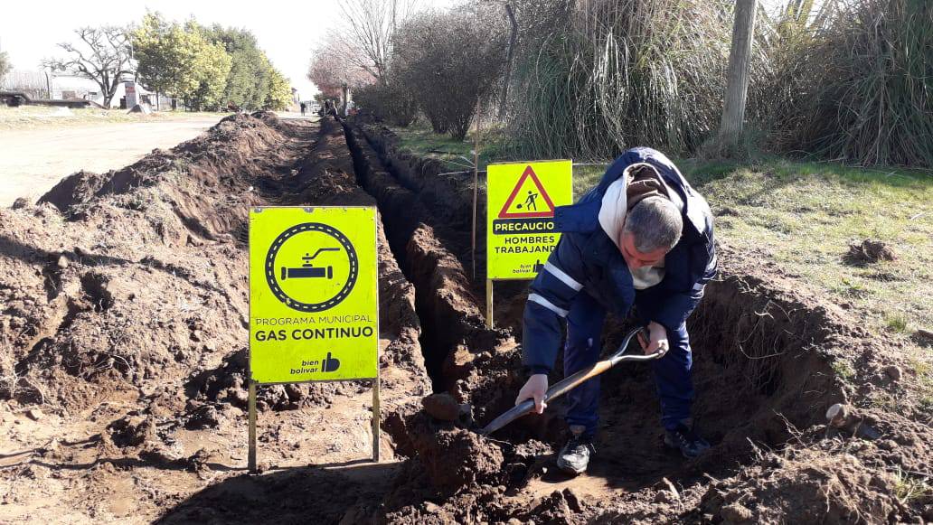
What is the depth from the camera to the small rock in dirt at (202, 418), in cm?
456.2
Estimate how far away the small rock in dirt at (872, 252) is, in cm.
539.5
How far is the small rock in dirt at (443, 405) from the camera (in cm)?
344.1
